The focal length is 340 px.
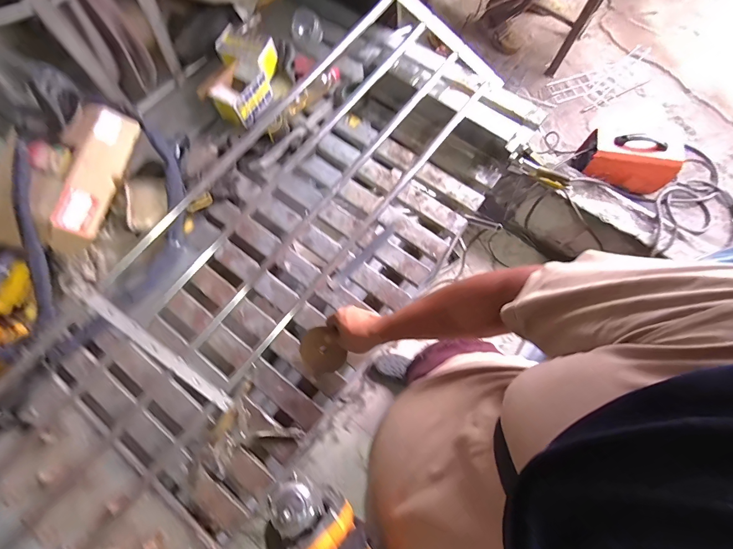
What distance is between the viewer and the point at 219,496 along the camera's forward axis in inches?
25.83

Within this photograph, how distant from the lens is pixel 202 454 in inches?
26.34

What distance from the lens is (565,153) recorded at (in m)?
1.469

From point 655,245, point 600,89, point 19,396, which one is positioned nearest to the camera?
point 19,396

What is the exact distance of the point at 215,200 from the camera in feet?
2.754

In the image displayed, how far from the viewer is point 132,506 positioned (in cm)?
64.4

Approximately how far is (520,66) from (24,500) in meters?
2.240

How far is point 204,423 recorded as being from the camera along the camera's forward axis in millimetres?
697

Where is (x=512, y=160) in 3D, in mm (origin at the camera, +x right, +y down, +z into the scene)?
(357, -278, 835)

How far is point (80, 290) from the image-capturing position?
2.018 feet

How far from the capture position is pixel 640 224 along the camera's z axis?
1.245m

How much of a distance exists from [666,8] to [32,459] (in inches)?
111.85

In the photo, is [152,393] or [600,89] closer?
[152,393]

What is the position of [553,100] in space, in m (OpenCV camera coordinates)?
(0.855, -0.798, 1.567)

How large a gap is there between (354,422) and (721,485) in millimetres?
1436

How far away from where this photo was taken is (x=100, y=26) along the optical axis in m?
0.775

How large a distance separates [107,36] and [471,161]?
0.908 meters

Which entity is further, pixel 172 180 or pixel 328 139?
pixel 328 139

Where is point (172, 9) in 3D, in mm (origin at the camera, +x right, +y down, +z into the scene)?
(-525, -718, 928)

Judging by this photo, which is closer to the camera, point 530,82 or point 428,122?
point 428,122

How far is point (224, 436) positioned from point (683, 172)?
5.946ft

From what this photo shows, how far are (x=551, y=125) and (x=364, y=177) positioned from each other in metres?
1.149

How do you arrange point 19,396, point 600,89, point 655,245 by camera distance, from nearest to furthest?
point 19,396
point 655,245
point 600,89
